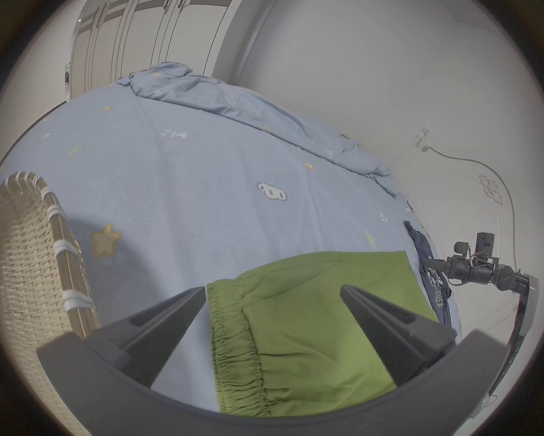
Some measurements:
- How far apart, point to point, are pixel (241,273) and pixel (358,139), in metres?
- 1.801 m
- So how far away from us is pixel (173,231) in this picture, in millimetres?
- 134 mm
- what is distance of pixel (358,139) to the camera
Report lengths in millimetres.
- 1350 mm
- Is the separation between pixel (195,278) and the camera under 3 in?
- no
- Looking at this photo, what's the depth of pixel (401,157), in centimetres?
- 94.9 cm
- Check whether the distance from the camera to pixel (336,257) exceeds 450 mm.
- no
